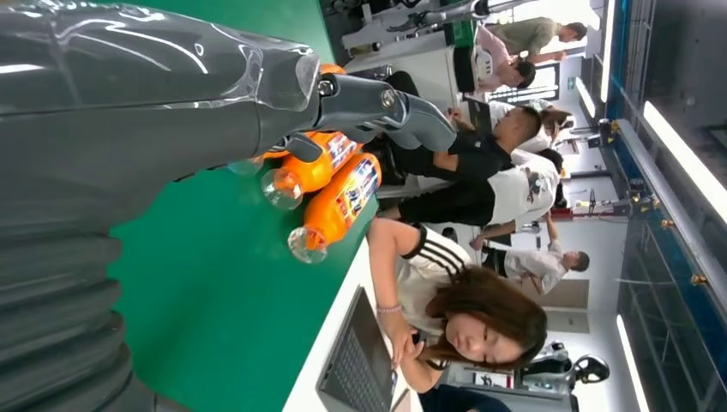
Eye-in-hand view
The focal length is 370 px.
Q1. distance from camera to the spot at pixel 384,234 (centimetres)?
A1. 89.4

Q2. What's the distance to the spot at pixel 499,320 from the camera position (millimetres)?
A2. 919

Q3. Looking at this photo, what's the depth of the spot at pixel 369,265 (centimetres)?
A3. 90.2

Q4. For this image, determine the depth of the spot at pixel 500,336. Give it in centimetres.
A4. 91.9

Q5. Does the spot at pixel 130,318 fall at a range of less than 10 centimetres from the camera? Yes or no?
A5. No

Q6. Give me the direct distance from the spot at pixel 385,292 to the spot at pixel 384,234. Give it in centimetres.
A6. 14.1

